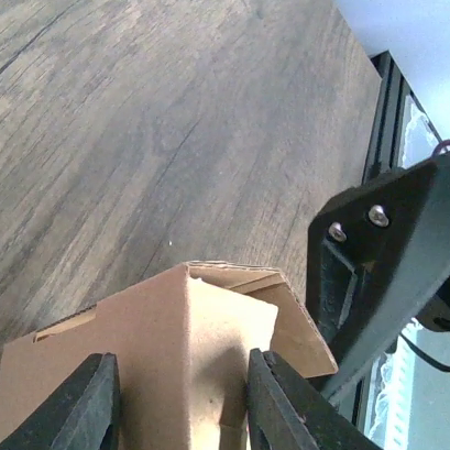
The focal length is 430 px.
<question>Distance, please: fingertips to the box at 182,330. Reply in plain English.</question>
<answer>Around 1.6 cm to the box at 182,330.</answer>
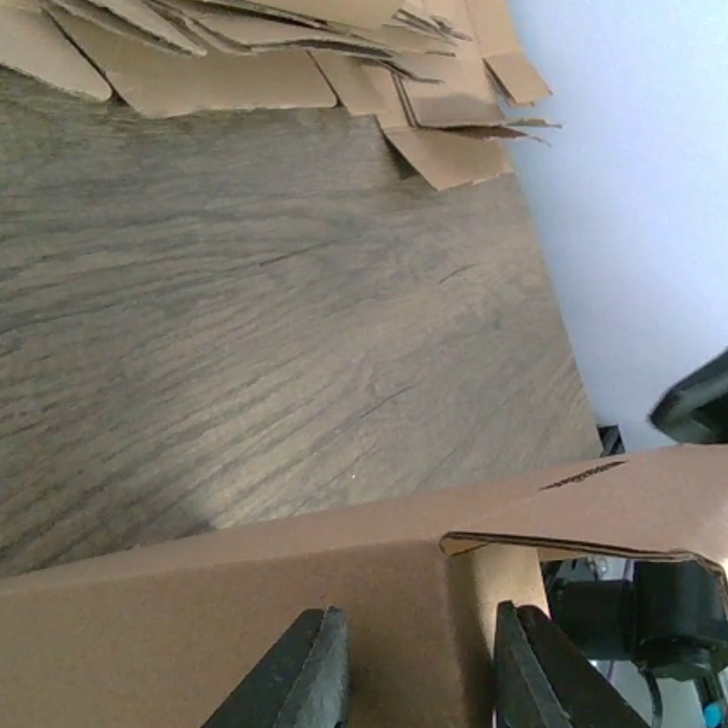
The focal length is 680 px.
<question>Distance, please: fingertips to the paper box at 38,689. Reply in plain English.</question>
<answer>Around 10.0 cm to the paper box at 38,689.</answer>
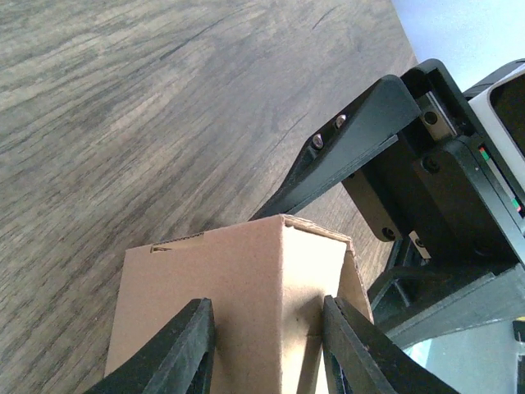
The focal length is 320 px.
<question>Distance, please: fingertips to the box at 267,271. Reply in plain English.</question>
<answer>Around 1.9 cm to the box at 267,271.</answer>
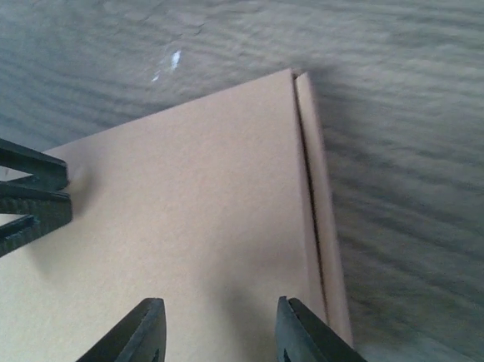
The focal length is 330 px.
<question>Distance, please: fingertips to the box at 202,197. Reply in plain English.</question>
<answer>Around 5.4 cm to the box at 202,197.</answer>
